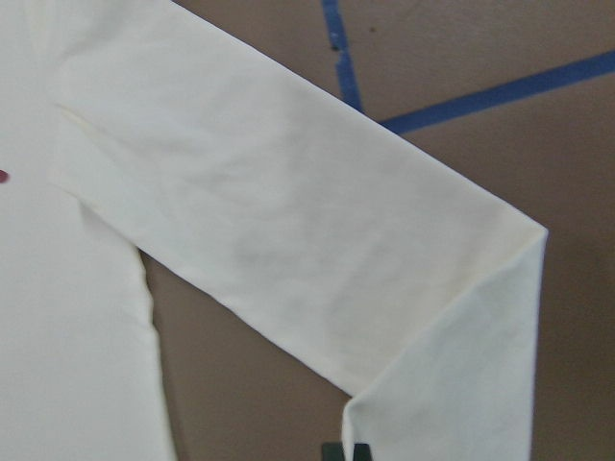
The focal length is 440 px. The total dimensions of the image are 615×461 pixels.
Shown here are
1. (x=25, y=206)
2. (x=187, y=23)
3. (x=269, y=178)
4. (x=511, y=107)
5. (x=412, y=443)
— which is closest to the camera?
(x=412, y=443)

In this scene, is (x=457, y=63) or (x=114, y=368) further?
(x=114, y=368)

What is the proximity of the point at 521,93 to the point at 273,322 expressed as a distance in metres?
0.185

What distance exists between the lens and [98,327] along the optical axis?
306 millimetres

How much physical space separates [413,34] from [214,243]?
171 mm

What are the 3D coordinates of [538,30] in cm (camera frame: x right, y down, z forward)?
(11.6, -10.1, 22.4)

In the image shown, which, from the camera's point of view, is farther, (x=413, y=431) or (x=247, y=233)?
(x=247, y=233)

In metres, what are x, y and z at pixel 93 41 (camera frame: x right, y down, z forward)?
(-0.157, -0.137, 0.323)

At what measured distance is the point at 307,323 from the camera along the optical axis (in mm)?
261

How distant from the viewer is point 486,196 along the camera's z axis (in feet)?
0.752

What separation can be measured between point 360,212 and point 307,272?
0.156 ft

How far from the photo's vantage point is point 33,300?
0.325 m

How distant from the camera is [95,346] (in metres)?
0.307

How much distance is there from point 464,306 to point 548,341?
0.158 ft

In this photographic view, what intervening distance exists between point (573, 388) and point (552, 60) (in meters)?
0.162

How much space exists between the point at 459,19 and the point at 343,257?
0.143 metres

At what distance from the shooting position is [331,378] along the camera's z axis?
254mm

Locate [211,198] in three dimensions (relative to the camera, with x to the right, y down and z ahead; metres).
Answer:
(-0.062, -0.020, 0.286)

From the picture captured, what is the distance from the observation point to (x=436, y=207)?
23.8 cm

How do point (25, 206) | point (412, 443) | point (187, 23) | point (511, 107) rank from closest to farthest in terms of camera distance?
1. point (412, 443)
2. point (511, 107)
3. point (187, 23)
4. point (25, 206)

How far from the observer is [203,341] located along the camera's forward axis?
0.285 metres

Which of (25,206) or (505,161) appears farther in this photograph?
(25,206)

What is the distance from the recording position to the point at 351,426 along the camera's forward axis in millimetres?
182
